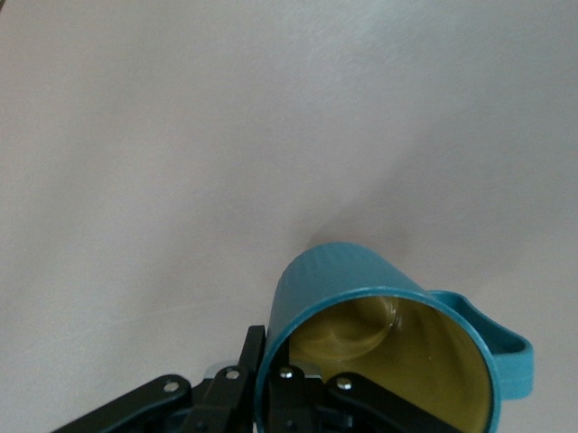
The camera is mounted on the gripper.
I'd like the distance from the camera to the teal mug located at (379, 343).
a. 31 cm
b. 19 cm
b
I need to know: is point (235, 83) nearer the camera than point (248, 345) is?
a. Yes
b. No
b
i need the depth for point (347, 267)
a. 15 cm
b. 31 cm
a
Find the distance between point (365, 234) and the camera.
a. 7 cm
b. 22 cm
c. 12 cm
b
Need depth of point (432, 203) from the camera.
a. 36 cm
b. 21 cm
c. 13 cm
b
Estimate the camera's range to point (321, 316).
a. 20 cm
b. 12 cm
a
